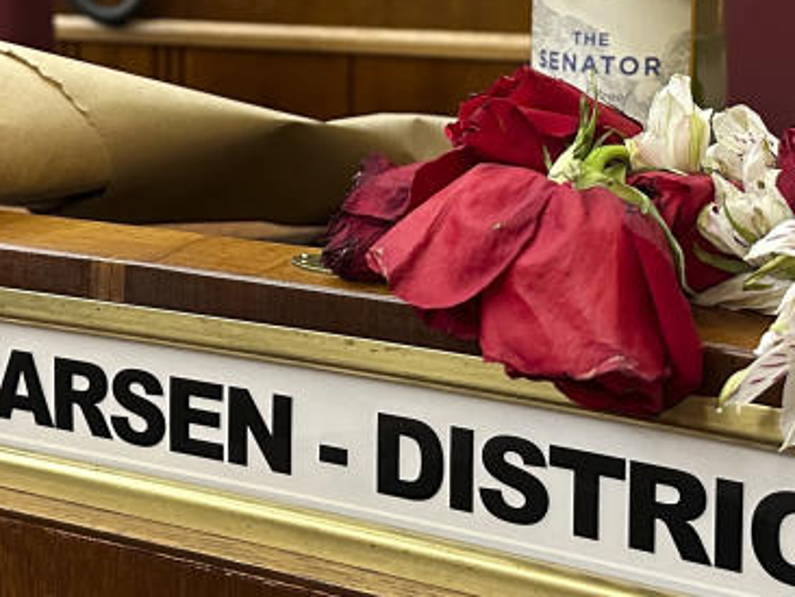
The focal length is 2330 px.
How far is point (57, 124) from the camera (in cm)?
101.7
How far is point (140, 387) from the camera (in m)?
0.924
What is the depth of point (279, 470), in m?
0.898
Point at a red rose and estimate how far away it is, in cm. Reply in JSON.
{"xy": [550, 287], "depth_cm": 76.6}
